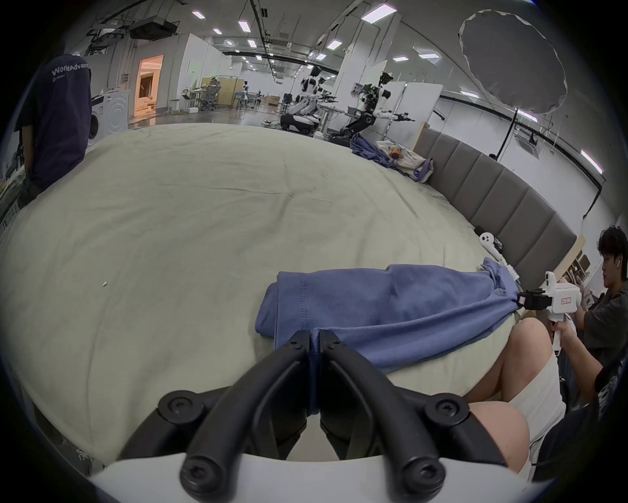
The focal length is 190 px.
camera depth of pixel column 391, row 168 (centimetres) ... 89.5
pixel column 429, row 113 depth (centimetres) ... 181.2
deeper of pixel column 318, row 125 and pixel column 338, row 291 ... pixel column 318, row 125
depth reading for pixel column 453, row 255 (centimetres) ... 36.1
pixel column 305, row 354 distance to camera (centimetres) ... 8.2
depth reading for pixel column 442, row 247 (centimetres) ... 37.1
